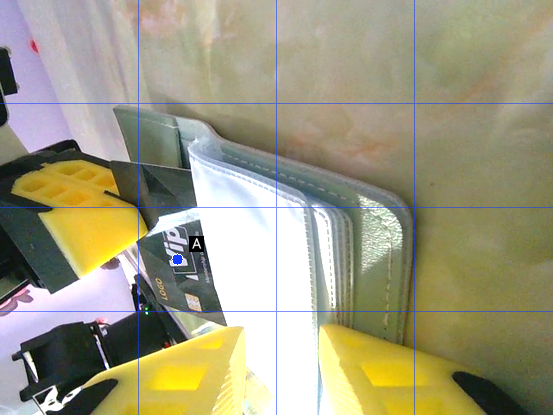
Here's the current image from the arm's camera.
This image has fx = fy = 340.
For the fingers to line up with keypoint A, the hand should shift two inches to the left.
